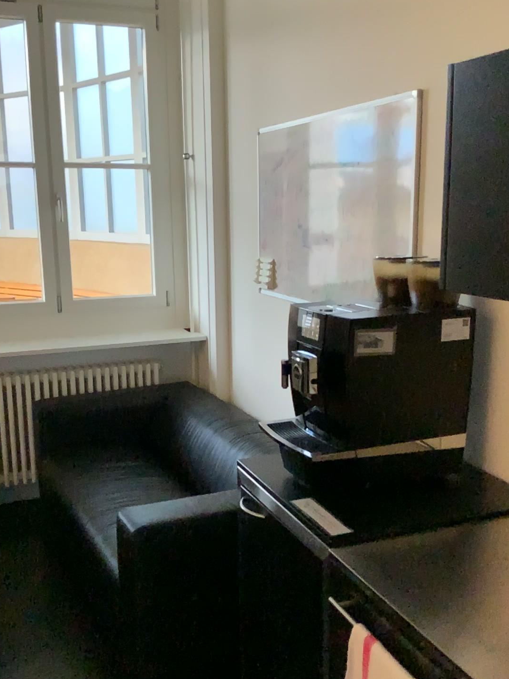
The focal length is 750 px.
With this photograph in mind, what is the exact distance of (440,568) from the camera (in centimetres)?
150

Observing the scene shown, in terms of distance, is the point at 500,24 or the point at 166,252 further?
the point at 166,252

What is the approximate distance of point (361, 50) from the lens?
7.97 feet

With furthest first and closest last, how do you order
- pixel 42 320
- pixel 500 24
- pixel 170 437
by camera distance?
1. pixel 42 320
2. pixel 170 437
3. pixel 500 24

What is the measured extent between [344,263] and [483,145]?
1213mm

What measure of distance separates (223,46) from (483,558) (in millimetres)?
2787

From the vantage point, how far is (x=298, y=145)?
291cm

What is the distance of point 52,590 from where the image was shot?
3191mm

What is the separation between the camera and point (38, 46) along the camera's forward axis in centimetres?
392

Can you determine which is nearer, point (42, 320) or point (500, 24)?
point (500, 24)

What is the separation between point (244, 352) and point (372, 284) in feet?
4.11

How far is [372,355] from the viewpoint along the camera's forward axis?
1795 millimetres

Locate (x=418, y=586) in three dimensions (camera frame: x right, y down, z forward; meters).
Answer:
(0.31, 0.47, 1.43)

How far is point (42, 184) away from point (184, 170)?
0.76 meters

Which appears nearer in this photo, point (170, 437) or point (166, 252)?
point (170, 437)

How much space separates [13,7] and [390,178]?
8.22 ft

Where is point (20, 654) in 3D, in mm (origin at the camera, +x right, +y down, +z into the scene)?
(-849, 1144, 2725)

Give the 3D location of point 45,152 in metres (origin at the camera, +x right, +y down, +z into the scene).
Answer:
(-1.10, -0.99, 4.00)

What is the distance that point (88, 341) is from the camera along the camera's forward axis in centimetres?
402

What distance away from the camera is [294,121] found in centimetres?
292

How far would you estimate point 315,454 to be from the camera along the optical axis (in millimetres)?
1875

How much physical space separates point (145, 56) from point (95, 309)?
144 cm

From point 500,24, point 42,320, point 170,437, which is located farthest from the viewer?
point 42,320
